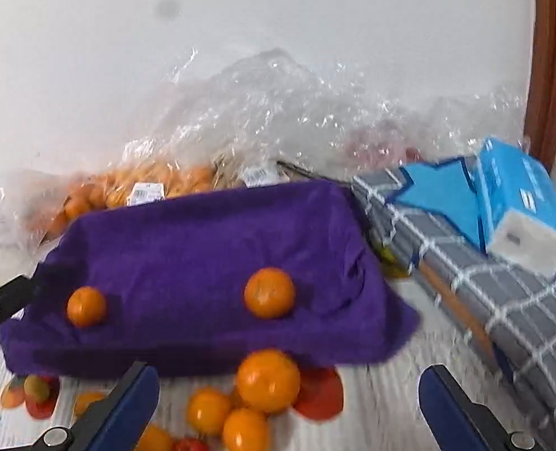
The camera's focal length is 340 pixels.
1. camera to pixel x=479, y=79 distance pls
Estimated at 0.463 metres.
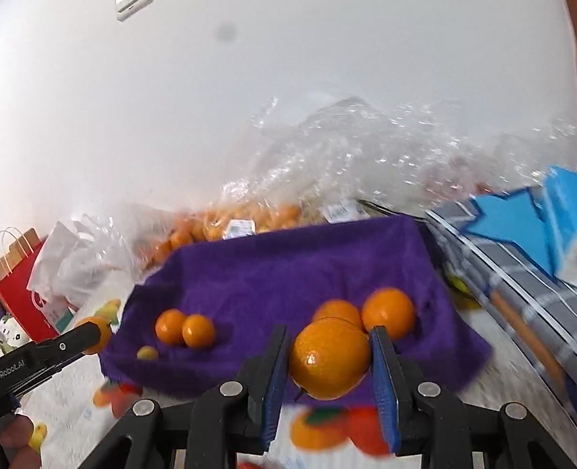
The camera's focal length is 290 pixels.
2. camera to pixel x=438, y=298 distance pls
Estimated at 0.204 metres.
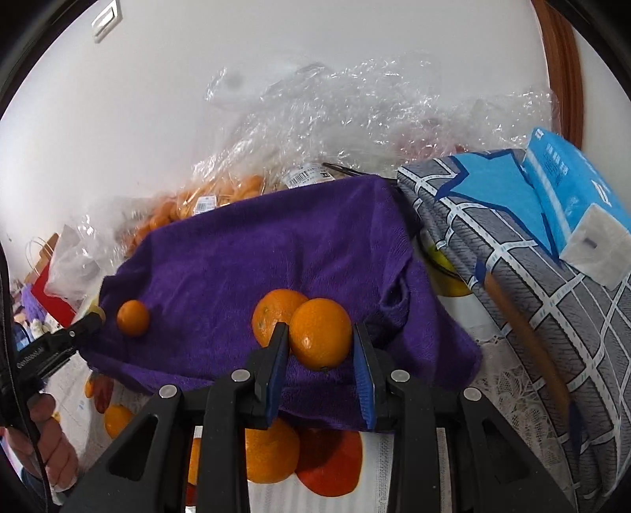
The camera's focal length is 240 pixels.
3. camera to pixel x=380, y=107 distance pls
Estimated at 0.274 metres.
